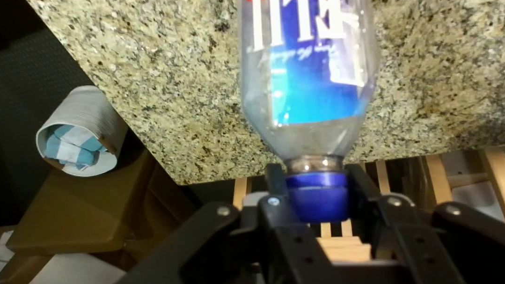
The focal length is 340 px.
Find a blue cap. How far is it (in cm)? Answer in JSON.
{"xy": [318, 189], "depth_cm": 15.3}
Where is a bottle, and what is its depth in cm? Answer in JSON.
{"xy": [309, 57], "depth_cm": 15.5}
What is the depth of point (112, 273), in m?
2.11
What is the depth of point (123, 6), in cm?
43.3
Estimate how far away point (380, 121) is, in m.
0.50
